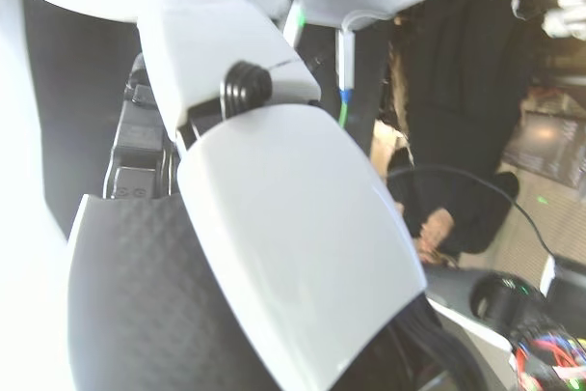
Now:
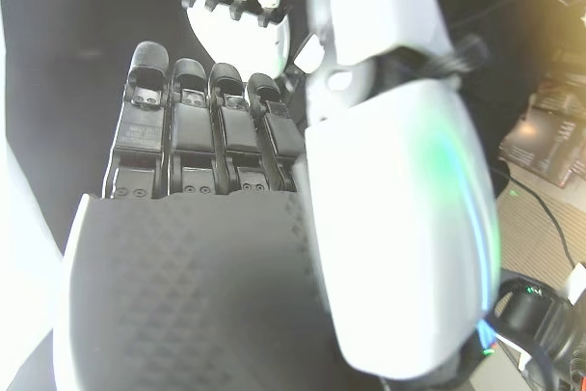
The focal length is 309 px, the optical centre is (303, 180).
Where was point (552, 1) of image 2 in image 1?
[510, 17]
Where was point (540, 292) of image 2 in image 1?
[512, 284]
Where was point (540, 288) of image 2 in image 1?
[512, 281]
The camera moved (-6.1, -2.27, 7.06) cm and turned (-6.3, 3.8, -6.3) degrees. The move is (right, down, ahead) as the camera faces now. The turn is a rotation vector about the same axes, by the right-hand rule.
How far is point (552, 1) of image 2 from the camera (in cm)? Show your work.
Same point in image 1: (510, 17)
Lens distortion: too large to triangulate
Estimated depth ≈ 74.1 cm
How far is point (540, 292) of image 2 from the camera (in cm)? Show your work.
Same point in image 1: (512, 284)
Lens distortion: too large to triangulate
Estimated depth ≈ 40.1 cm
